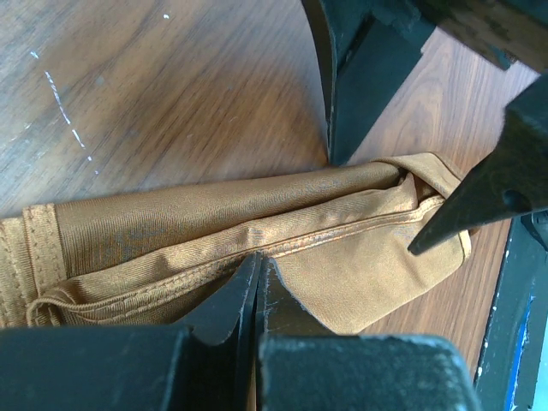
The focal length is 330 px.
* **the point at (x=366, y=173) distance to camera:** 7 inches
* **the point at (x=425, y=138) camera distance:** 10 inches
* **the point at (x=268, y=137) depth estimate:** 7 inches
* **depth margin the point at (x=473, y=142) over the point at (x=342, y=68):** 6 inches
